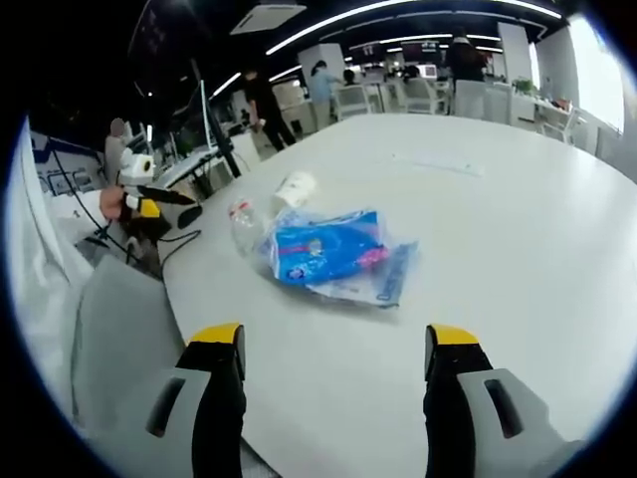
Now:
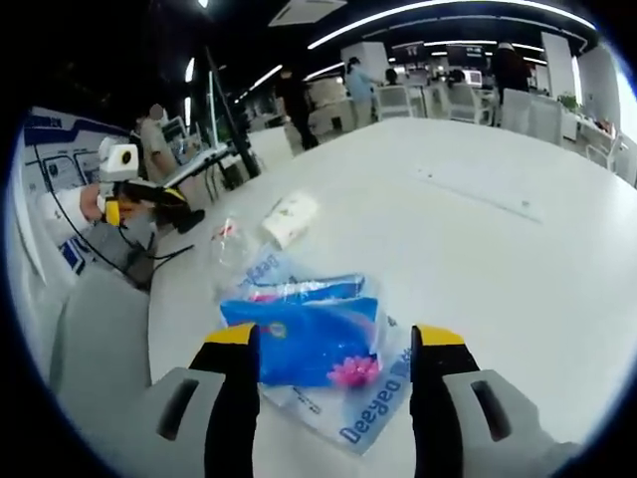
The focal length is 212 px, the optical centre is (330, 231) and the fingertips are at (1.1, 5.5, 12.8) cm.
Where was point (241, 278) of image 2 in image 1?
[273, 228]
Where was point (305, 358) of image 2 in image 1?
[338, 258]
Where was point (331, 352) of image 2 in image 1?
[354, 250]
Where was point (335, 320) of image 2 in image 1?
[352, 231]
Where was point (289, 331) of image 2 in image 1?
[323, 245]
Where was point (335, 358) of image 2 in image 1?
[358, 254]
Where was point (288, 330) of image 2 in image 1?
[322, 244]
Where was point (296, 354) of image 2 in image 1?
[331, 258]
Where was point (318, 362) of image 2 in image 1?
[348, 258]
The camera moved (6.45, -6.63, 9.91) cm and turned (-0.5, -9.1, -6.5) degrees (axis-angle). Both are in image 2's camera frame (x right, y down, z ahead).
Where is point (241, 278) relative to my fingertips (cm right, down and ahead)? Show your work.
Match in image 1: (273, 228)
Lens distortion: too large to triangulate
Estimated depth ≈ 21.8 cm
Right of the camera ≈ -9.9 cm
Down from the camera ≈ 5.2 cm
Offset = (right, down, depth) - fingertips = (-9.9, 5.2, 21.8) - (1.1, 5.5, 12.8) = (-11.0, -0.3, 9.0) cm
If I closed now, would that point be between the fingertips? no
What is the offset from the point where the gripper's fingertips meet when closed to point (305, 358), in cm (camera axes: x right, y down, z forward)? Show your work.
Match in image 1: (338, 258)
Lens distortion: too large to triangulate
Estimated depth ≈ 14.3 cm
Right of the camera ≈ -2.0 cm
Down from the camera ≈ 9.9 cm
Offset = (right, down, depth) - fingertips = (-2.0, 9.9, 14.3) - (1.1, 5.5, 12.8) = (-3.1, 4.4, 1.5) cm
If I closed now, would that point be between the fingertips? no
